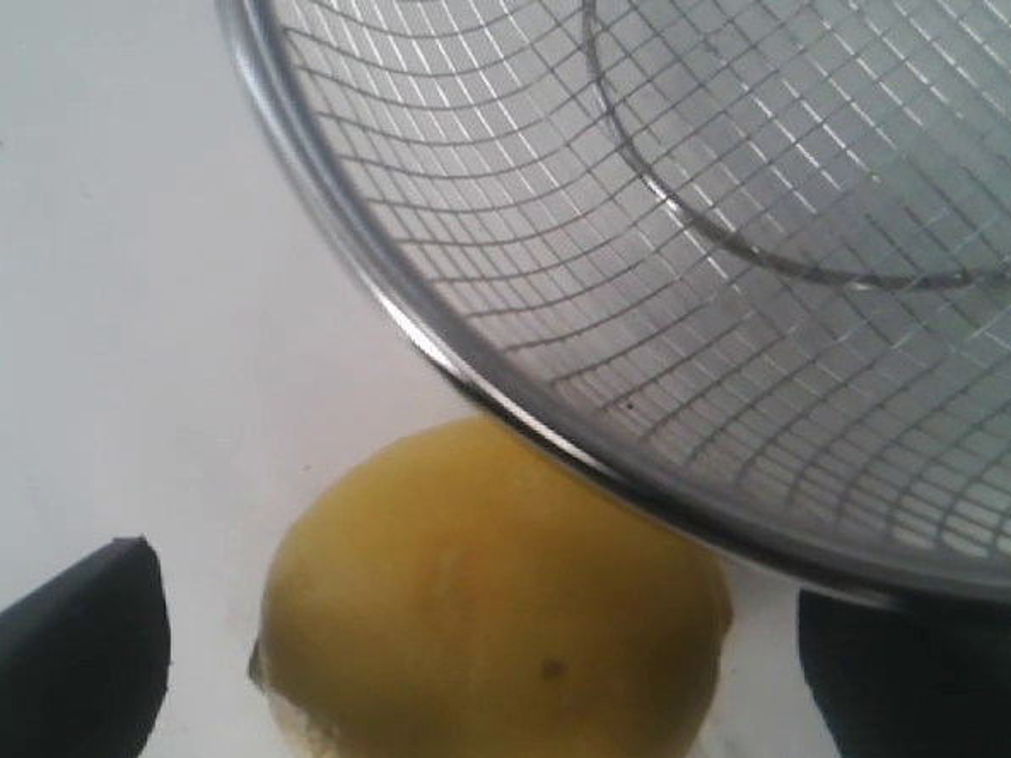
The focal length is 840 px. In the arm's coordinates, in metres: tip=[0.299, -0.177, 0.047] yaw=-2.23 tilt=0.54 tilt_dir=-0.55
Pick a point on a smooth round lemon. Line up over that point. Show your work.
Smooth round lemon: at (489, 644)
Going straight down, the gripper lands at: (486, 595)
Error right in the picture ~ 0.001 m
Error up in the picture ~ -0.004 m
Picture right, in the arm's axes = (cos(yaw), sin(yaw)) = (cos(-2.23), sin(-2.23)) = (-0.612, -0.790)
Picture up, in the arm's axes = (-sin(yaw), cos(yaw)) = (0.790, -0.612)
Move = error right * picture right + error up * picture up = 0.001 * (-0.612, -0.790) + (-0.004) * (0.790, -0.612) = (-0.004, 0.002) m
New position = tip + move = (0.299, -0.177) + (-0.004, 0.002) = (0.295, -0.175) m
Length of the move = sqrt((-0.004)**2 + 0.002**2) = 0.004 m
Lined up before moving (within 0.02 m)? 0.004 < 0.02, so yes
